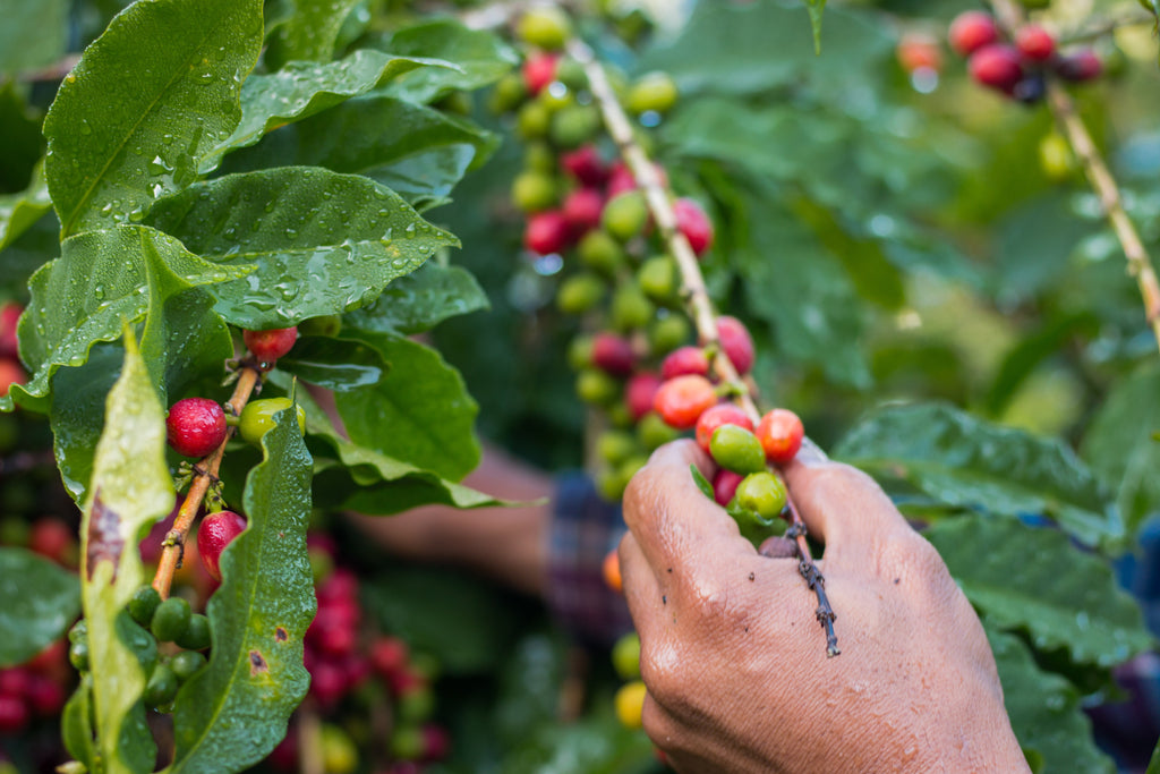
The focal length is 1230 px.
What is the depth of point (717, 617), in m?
0.314
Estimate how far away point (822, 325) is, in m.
0.522
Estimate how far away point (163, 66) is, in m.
0.311
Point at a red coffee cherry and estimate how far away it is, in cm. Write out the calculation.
Location: (218, 538)
Edge pixels: (205, 570), (229, 511)
Apparent span = √((229 - 205)² + (570 - 511)²) = 64 px
Actual span ≈ 1.6 cm
Depth = focal length · actual span / apparent span = 1230 · 1.6 / 64 = 30.8 cm
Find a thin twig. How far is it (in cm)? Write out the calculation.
Location: (692, 292)
Edge pixels: (577, 37), (836, 655)
Apparent span = √((836 - 577)² + (655 - 37)²) = 670 px
Actual span ≈ 22.9 cm
Depth = focal length · actual span / apparent span = 1230 · 22.9 / 670 = 42.0 cm
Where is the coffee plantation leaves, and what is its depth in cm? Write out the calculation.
Location: (299, 241)
Edge pixels: (148, 221), (457, 244)
Apparent span = √((457 - 148)² + (244 - 221)²) = 310 px
Actual span ≈ 7.9 cm
Depth = focal length · actual span / apparent span = 1230 · 7.9 / 310 = 31.3 cm
